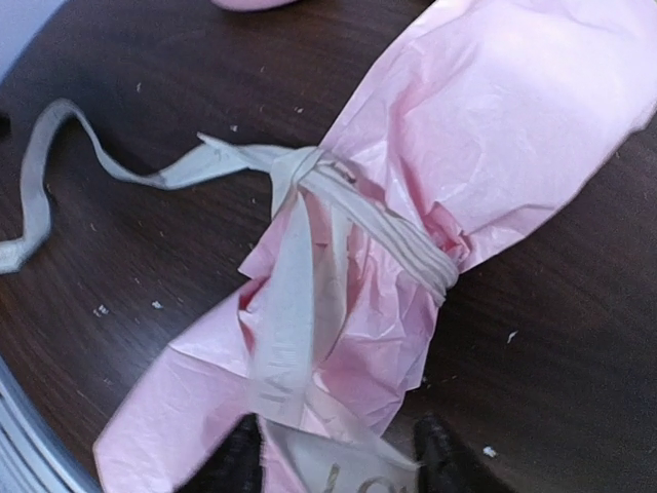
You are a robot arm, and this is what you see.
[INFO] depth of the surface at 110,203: 22.8 cm
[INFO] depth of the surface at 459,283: 18.7 cm
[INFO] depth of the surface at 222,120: 23.2 cm
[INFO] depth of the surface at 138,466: 10.8 cm
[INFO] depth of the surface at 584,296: 17.5 cm
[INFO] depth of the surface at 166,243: 21.4 cm
